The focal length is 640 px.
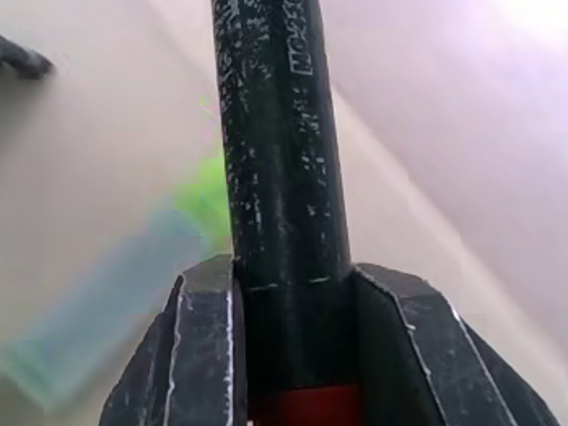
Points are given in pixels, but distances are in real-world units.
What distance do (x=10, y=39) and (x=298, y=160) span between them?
0.196 meters

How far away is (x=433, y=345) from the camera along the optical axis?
0.071 metres

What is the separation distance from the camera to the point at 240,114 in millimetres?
97

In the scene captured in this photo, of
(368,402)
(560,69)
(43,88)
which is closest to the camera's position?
(368,402)

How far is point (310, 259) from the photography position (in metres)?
0.090

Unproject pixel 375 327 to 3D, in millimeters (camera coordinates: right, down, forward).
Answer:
(11, 15, 82)

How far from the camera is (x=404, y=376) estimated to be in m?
0.069

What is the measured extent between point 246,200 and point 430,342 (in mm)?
36

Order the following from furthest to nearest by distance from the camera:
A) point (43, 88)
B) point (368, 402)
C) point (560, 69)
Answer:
point (560, 69), point (43, 88), point (368, 402)

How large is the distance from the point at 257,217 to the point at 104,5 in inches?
8.32

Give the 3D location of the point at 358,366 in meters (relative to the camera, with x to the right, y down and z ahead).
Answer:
(0.010, 0.021, 0.088)

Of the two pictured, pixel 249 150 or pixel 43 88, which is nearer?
pixel 249 150

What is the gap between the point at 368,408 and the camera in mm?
85

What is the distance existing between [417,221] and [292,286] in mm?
182

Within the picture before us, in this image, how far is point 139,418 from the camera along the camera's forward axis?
0.062 m

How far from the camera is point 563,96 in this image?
33.3cm

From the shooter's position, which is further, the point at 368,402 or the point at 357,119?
the point at 357,119

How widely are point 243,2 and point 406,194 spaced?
180mm

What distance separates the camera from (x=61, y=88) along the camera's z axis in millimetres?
244

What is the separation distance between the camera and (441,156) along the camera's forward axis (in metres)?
0.287

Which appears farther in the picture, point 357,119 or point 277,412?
point 357,119

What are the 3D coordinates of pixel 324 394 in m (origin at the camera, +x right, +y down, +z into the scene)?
(0.005, 0.024, 0.086)

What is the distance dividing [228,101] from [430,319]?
0.046 m
